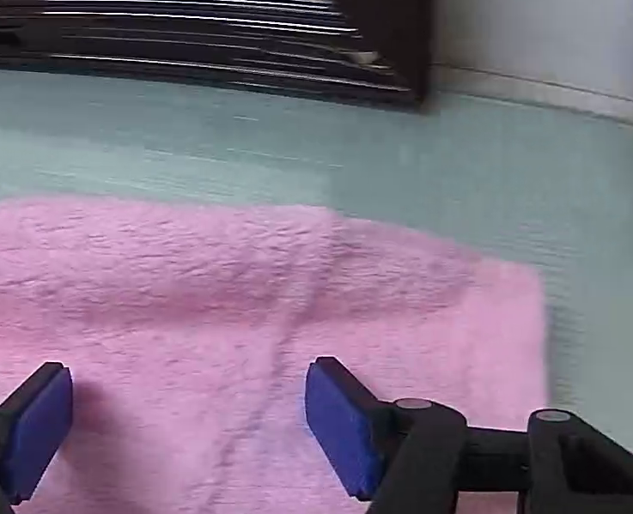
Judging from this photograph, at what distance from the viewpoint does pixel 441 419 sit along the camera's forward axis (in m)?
0.099

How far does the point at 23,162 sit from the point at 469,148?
0.729ft

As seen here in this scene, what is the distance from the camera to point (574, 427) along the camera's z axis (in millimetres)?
93

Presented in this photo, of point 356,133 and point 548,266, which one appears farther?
point 356,133

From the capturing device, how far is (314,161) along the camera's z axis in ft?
0.920

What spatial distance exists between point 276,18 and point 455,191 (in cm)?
13.6

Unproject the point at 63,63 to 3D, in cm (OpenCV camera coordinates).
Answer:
(-16.4, -12.9, 38.6)

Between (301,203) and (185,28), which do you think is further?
(185,28)

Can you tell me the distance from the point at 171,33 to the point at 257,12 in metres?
0.058

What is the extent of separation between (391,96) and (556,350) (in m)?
0.166

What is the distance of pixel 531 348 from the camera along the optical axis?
0.155 metres

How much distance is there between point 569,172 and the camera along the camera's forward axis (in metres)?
0.254

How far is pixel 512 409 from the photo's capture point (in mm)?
143

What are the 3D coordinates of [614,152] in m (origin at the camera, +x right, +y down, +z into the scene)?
(0.135, -0.044, 0.261)

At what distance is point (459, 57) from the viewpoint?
1.120ft

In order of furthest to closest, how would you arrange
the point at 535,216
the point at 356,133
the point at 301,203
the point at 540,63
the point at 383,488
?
the point at 540,63, the point at 356,133, the point at 301,203, the point at 535,216, the point at 383,488

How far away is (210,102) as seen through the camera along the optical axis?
1.098 feet

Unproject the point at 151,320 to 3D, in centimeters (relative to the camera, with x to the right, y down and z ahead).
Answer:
(-4.3, 1.7, 16.4)

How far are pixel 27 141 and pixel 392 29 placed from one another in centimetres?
20.7

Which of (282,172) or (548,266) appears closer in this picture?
(548,266)

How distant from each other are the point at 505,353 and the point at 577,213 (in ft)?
0.345

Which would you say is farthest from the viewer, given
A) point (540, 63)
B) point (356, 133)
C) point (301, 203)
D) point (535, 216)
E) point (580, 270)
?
point (540, 63)

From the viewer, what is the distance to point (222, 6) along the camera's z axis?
32.1 centimetres
